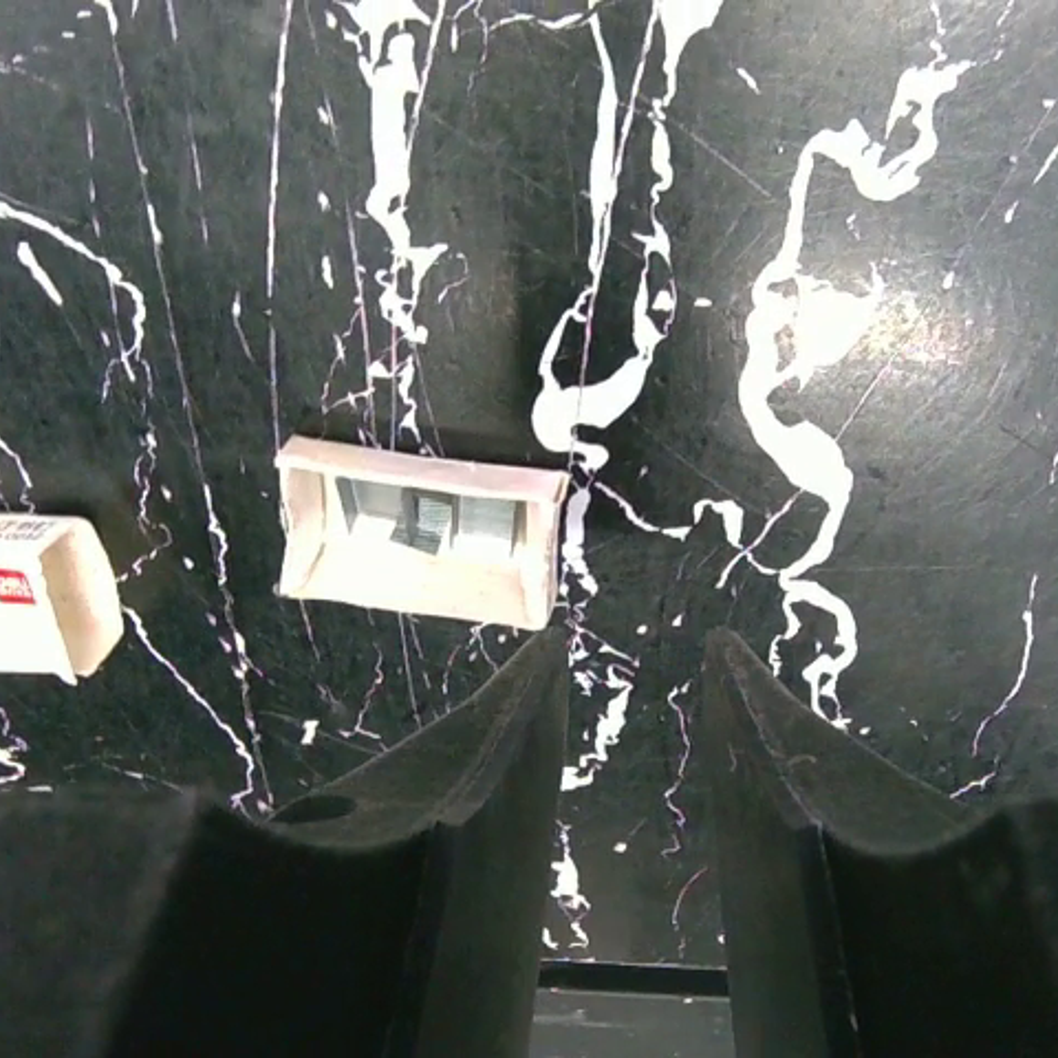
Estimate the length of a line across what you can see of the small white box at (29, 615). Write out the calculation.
Actual size ≈ 3.2 cm
Edge pixels: (29, 516), (29, 673)
Size in the image = 673 - 516 = 157 px
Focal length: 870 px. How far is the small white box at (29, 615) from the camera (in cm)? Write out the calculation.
Depth = focal length * actual size / size in the image = 870 * 3.2 / 157 = 17.7 cm
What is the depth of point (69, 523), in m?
0.17
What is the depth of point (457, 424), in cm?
16.9
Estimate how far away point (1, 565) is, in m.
0.17
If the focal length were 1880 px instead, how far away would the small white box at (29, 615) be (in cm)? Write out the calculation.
Depth = focal length * actual size / size in the image = 1880 * 3.2 / 157 = 38.3 cm
